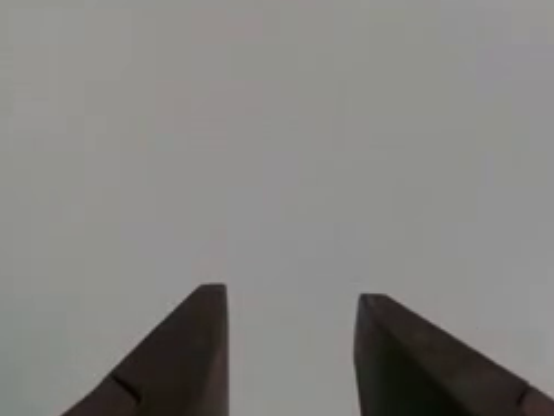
> how far apart the point at x=50, y=38 and the point at x=546, y=383
A. 0.05 m
B. 0.23 m
C. 0.03 m
D. 0.11 m
B. 0.23 m
> Find the depth of the point at x=503, y=43.
A. 0.29 m
B. 0.60 m
A. 0.29 m
> Not the pixel distance, the real one: how far is the point at x=161, y=216 from the point at x=216, y=121?
A. 0.03 m
B. 0.07 m
C. 0.05 m
D. 0.02 m
A. 0.03 m
> What's the z-distance of the point at x=459, y=72 from the camera?
A. 0.27 m
B. 0.15 m
A. 0.27 m
